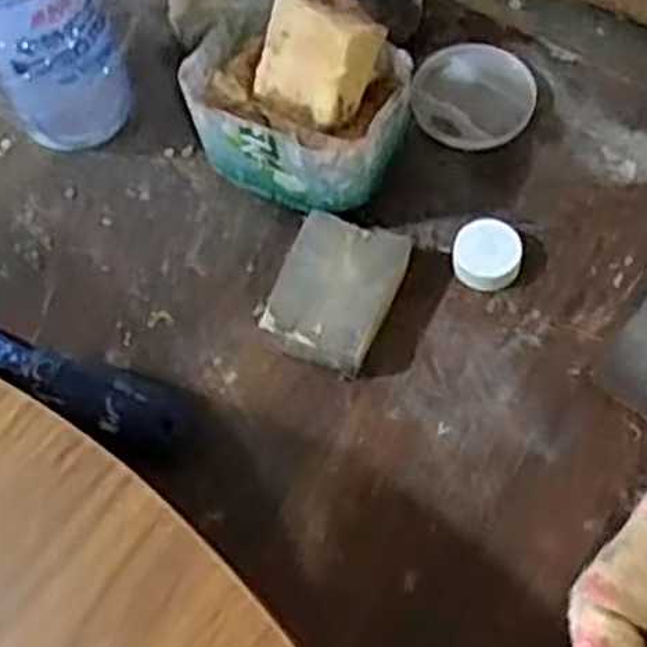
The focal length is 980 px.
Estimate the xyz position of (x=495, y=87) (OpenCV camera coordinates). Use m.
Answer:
(0.093, -0.128, 0.530)

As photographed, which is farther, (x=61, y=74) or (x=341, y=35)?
(x=61, y=74)

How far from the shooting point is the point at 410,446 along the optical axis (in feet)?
1.480

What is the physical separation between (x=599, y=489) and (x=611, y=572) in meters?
0.160

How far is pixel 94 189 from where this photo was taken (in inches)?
20.68

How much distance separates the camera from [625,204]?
1.634 ft

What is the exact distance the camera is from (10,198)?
0.525 m

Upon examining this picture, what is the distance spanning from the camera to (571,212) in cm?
49.9

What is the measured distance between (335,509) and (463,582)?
0.208 feet

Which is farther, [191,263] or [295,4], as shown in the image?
[191,263]

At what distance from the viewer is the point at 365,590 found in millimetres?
424

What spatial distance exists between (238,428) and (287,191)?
117 mm

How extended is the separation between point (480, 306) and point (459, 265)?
0.075 ft

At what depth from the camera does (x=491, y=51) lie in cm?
53.1

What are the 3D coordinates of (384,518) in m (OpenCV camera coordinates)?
(0.027, 0.086, 0.437)

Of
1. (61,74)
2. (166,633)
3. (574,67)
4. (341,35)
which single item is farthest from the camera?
(574,67)

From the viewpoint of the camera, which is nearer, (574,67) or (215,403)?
(215,403)

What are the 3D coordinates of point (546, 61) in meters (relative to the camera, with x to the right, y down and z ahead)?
(0.124, -0.145, 0.539)

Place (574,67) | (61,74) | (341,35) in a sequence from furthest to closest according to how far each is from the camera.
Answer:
(574,67) > (61,74) > (341,35)

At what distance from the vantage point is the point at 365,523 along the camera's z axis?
0.436 metres

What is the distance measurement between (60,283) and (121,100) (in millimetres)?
102

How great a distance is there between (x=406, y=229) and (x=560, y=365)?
10.6cm

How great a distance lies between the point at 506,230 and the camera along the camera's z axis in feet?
1.573
